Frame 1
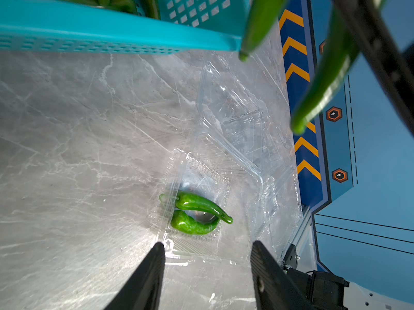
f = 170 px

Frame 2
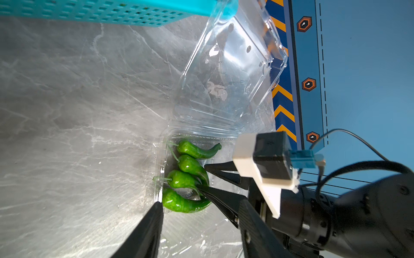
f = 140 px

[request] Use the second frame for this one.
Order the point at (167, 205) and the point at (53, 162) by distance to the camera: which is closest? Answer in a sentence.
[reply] That would be the point at (53, 162).
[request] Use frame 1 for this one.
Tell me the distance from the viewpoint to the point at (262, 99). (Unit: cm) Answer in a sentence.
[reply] The point at (262, 99) sits about 42.4 cm away.
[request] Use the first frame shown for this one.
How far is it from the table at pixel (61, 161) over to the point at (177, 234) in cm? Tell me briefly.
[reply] Estimated: 15.0 cm.
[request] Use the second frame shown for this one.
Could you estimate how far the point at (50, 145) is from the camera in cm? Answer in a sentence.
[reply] The depth is 12.7 cm.
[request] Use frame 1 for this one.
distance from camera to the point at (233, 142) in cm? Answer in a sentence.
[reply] It's roughly 33.0 cm from the lens.
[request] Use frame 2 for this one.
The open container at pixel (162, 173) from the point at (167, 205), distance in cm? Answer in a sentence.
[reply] It comes to 4.1 cm.
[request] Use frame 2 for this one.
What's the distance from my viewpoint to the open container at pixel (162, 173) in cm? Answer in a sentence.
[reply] That's 20.6 cm.
